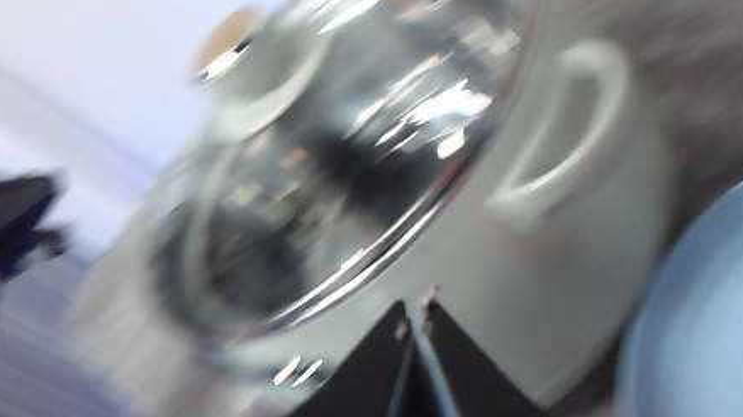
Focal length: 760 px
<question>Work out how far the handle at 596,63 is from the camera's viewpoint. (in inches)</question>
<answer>It's 11.0 in away.</answer>
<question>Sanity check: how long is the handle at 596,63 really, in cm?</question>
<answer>Approximately 7.4 cm.</answer>
